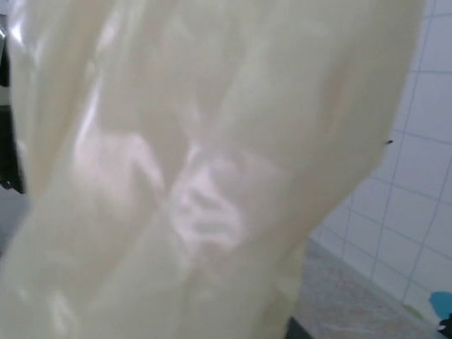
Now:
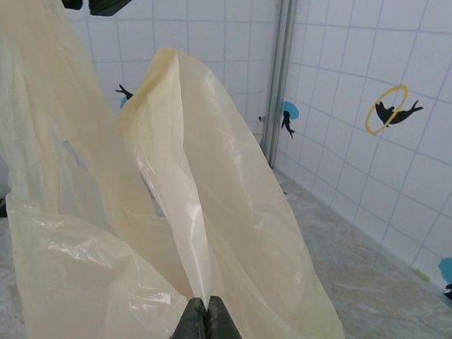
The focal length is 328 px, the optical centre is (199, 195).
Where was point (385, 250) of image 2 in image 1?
[374, 285]
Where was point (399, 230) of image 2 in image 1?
[386, 265]
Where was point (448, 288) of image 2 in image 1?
[441, 324]
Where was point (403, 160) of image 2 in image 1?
[381, 193]
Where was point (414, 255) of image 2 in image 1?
[404, 289]
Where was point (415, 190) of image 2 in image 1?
[396, 223]
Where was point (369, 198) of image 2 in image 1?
[354, 232]
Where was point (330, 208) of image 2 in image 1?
[318, 244]
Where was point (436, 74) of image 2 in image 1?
[400, 109]
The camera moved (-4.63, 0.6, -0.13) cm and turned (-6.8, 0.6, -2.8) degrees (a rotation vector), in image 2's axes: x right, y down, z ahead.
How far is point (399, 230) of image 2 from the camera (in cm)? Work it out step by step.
In image 1: (386, 265)
Lens distortion: small
With the camera's turn undone = (386, 265) rotated by (6.8, -0.6, 2.8) degrees = (375, 234)
Disparity in x = 375 - 399 = -24 px
Pixels from centre = 375 - 199 = 176 px
Depth = (focal length * move right - pixels from centre * move ahead) / disparity = (328 * (-4.63) - 176 * (-0.13)) / (-24) = (-1518.64 - (-22.88)) / (-24) = -1495.76 / (-24) = 62.3 cm
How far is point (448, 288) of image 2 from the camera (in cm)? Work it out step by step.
In image 1: (441, 324)
Lens distortion: small
With the camera's turn undone = (441, 324) rotated by (6.8, -0.6, 2.8) degrees = (421, 291)
Disparity in x = 421 - 448 = -27 px
Pixels from centre = 421 - 199 = 222 px
Depth = (focal length * move right - pixels from centre * move ahead) / disparity = (328 * (-4.63) - 222 * (-0.13)) / (-27) = (-1518.64 - (-28.86)) / (-27) = -1489.78 / (-27) = 55.2 cm
